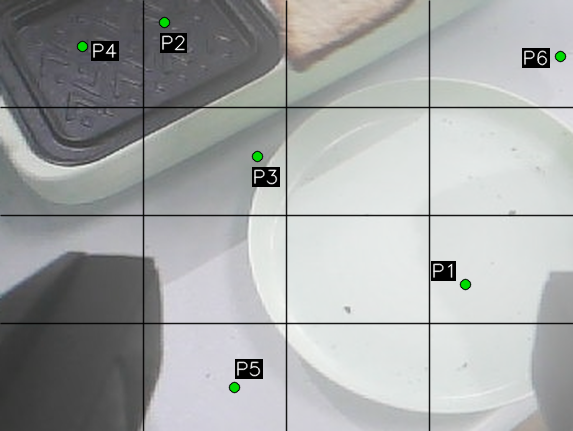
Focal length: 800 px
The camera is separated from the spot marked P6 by 0.464 meters.
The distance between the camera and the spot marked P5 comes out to 0.384 meters.
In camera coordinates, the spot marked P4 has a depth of 0.429 meters.
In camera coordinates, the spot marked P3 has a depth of 0.448 meters.
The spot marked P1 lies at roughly 0.392 meters from the camera.
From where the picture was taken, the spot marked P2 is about 0.434 meters away.
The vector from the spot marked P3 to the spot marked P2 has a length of 0.089 meters.
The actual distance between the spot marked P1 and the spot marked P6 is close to 0.166 meters.
